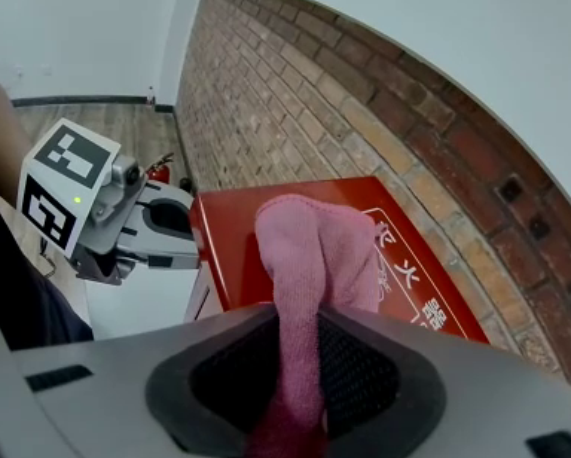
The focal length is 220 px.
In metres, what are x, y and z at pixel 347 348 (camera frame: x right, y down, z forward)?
(0.023, 0.047, 0.082)

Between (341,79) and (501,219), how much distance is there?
472mm

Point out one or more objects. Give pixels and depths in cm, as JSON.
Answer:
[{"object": "box", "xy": [225, 235], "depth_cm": 13.4}, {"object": "cloth", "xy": [314, 250], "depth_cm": 11.1}]

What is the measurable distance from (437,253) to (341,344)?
411 mm

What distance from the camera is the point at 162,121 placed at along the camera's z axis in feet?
6.647

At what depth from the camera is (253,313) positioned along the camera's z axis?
3.91 inches

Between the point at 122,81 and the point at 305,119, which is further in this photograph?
the point at 122,81

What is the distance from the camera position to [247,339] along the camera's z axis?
0.080 meters

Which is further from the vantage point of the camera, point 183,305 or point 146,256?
point 183,305

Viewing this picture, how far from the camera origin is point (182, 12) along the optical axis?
133.3 cm

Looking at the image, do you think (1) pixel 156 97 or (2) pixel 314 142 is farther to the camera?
(1) pixel 156 97

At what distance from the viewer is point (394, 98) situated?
1.263ft

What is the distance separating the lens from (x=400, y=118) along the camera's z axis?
15.27 inches

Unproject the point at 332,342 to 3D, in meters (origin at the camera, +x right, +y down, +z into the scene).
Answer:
(0.019, 0.049, 0.092)

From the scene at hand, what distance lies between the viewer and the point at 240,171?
998 mm

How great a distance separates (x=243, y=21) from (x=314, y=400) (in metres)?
1.283

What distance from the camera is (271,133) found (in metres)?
0.757

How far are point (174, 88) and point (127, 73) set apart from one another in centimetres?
52.6
